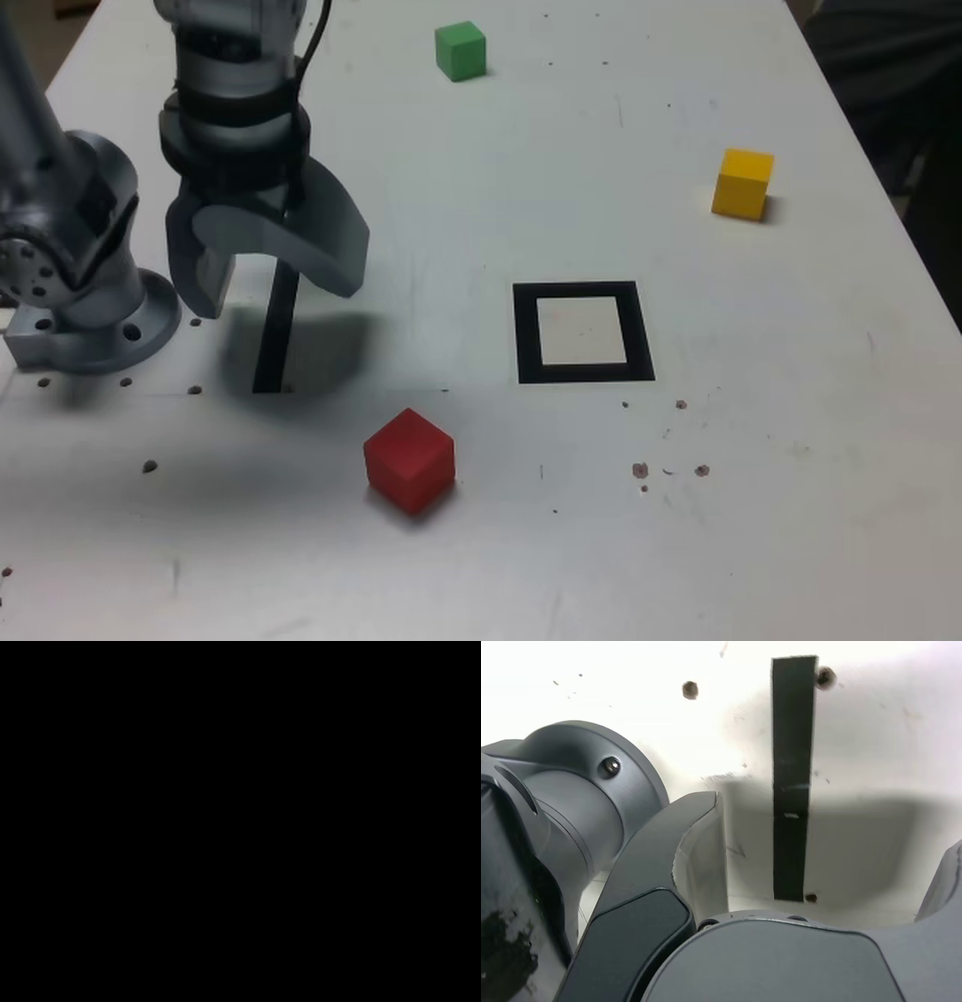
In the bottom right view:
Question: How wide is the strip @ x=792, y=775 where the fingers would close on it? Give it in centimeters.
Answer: 1.9 centimeters

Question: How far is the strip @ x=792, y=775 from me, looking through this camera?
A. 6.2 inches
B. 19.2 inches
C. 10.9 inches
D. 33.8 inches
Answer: A

